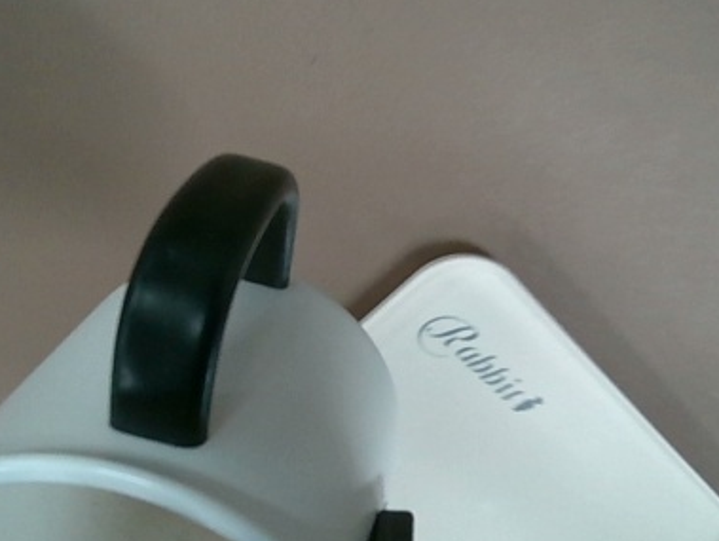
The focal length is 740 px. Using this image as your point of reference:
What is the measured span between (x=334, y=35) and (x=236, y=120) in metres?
0.059

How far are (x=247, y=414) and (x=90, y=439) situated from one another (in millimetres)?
27

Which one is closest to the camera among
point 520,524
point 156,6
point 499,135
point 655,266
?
point 156,6

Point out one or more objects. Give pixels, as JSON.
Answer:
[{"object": "cup", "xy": [84, 485]}]

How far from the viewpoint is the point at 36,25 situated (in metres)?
0.321

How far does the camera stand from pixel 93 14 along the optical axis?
12.62 inches

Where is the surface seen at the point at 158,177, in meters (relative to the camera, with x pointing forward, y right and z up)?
(0.350, -0.092, 0.043)

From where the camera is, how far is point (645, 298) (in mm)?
394

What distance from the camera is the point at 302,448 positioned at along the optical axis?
0.440 ft

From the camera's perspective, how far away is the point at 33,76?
329 millimetres

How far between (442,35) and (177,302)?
0.844 feet

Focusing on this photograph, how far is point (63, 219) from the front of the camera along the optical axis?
0.355 m

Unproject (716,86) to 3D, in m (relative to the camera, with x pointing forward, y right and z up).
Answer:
(0.350, 0.174, 0.090)

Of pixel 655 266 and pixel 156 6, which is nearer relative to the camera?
pixel 156 6

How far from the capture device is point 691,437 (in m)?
0.434

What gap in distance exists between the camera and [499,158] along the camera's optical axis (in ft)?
1.171

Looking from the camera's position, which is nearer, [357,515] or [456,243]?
[357,515]

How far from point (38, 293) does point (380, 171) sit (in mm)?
176
